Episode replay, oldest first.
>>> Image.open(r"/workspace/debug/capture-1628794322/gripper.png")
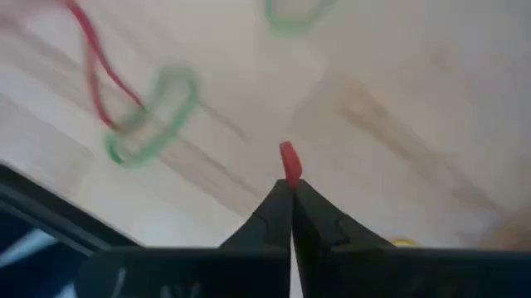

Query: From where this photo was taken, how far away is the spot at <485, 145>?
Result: The spot at <485, 145> appears at a camera distance of 17.8 centimeters.
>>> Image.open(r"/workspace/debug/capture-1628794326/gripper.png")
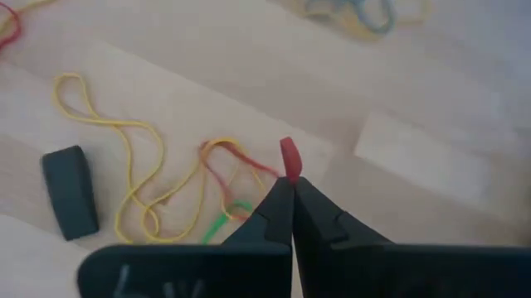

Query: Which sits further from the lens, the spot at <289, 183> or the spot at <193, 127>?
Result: As for the spot at <193, 127> and the spot at <289, 183>, the farther away is the spot at <193, 127>.
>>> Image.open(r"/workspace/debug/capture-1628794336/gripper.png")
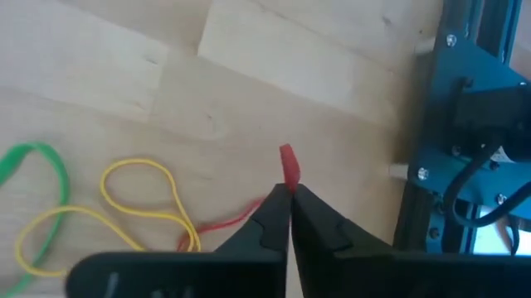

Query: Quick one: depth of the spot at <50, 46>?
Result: The spot at <50, 46> lies at roughly 13.0 centimeters from the camera.
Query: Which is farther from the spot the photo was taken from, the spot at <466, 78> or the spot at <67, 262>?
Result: Ranking the spot at <466, 78> and the spot at <67, 262> by depth, the farther comes out as the spot at <466, 78>.
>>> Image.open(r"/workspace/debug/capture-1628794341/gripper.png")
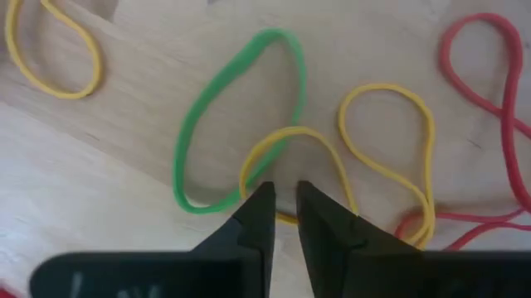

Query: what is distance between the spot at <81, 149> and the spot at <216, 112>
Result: Going straight from the spot at <81, 149> to the spot at <216, 112> covers 5.4 centimeters.
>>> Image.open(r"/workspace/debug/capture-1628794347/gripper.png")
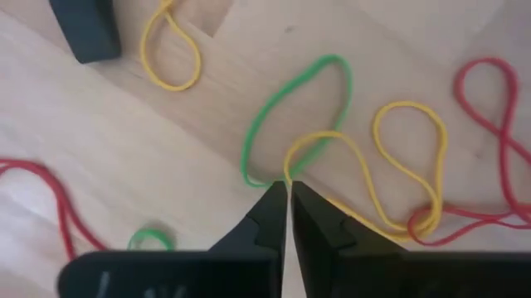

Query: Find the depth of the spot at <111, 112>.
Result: Looking through the camera, the spot at <111, 112> is about 13.8 centimeters away.
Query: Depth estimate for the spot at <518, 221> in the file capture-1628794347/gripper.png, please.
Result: Along the camera's viewing axis, the spot at <518, 221> in the file capture-1628794347/gripper.png is 13.4 centimeters out.
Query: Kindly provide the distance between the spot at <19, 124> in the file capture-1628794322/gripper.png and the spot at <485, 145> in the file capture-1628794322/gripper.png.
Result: The spot at <19, 124> in the file capture-1628794322/gripper.png and the spot at <485, 145> in the file capture-1628794322/gripper.png are 30.8 centimeters apart.
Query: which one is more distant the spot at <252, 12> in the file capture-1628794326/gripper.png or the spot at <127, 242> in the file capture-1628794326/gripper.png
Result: Given the spot at <252, 12> in the file capture-1628794326/gripper.png and the spot at <127, 242> in the file capture-1628794326/gripper.png, the farther one from the lens is the spot at <252, 12> in the file capture-1628794326/gripper.png.
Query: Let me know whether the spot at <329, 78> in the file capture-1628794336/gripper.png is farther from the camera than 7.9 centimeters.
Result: yes
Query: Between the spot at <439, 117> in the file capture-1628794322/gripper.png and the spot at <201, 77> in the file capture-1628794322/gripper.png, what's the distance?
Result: Measured point to point, the spot at <439, 117> in the file capture-1628794322/gripper.png and the spot at <201, 77> in the file capture-1628794322/gripper.png are 15.3 centimeters apart.
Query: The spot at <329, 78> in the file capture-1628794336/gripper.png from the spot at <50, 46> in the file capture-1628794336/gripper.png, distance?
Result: The distance from the spot at <329, 78> in the file capture-1628794336/gripper.png to the spot at <50, 46> in the file capture-1628794336/gripper.png is 16.3 centimeters.
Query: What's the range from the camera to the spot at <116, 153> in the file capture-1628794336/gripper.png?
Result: The z-distance from the camera to the spot at <116, 153> in the file capture-1628794336/gripper.png is 14.3 centimeters.
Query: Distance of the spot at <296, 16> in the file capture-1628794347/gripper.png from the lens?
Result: The spot at <296, 16> in the file capture-1628794347/gripper.png appears at a camera distance of 12.1 centimeters.
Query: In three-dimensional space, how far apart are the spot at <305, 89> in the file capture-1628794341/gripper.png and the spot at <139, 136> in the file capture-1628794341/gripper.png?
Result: A string stretched from the spot at <305, 89> in the file capture-1628794341/gripper.png to the spot at <139, 136> in the file capture-1628794341/gripper.png would measure 6.2 centimeters.
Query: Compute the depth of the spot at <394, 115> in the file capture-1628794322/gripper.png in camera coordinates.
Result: The distance from the camera to the spot at <394, 115> in the file capture-1628794322/gripper.png comes out to 17.2 centimeters.
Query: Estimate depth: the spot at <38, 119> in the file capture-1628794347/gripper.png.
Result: The camera sees the spot at <38, 119> in the file capture-1628794347/gripper.png at a depth of 14.3 centimeters.
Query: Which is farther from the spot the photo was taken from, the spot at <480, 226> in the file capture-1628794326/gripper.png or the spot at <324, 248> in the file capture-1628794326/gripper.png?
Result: When the spot at <480, 226> in the file capture-1628794326/gripper.png and the spot at <324, 248> in the file capture-1628794326/gripper.png are compared by camera distance, the farther is the spot at <480, 226> in the file capture-1628794326/gripper.png.
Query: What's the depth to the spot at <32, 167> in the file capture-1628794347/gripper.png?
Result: The spot at <32, 167> in the file capture-1628794347/gripper.png has a depth from the camera of 14.9 centimeters.
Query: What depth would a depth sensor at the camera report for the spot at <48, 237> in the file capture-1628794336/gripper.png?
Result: The distance from the camera to the spot at <48, 237> in the file capture-1628794336/gripper.png comes out to 13.2 centimeters.
